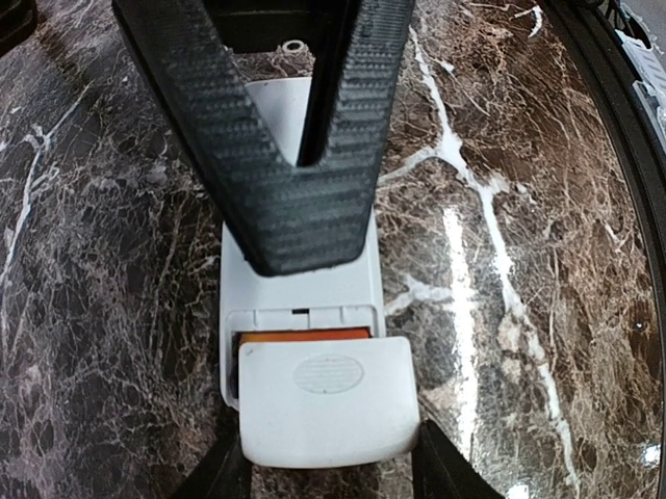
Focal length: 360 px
Depth to the point at [612, 332], please.
[A] 21.5 cm
[B] 12.3 cm
[C] 37.4 cm
[D] 7.1 cm
[B] 12.3 cm
Tell me the distance from the camera to the point at [63, 368].
[A] 34.6 cm
[B] 24.2 cm
[C] 11.9 cm
[D] 17.0 cm
[C] 11.9 cm
Looking from the camera, how much further away is the point at [164, 204] than the point at [376, 94]?
[A] 5.4 cm
[B] 8.8 cm
[C] 23.5 cm
[D] 14.4 cm
[B] 8.8 cm
How far does the camera sit from the point at [211, 342]?
[A] 7.0 cm
[B] 12.4 cm
[C] 22.0 cm
[B] 12.4 cm
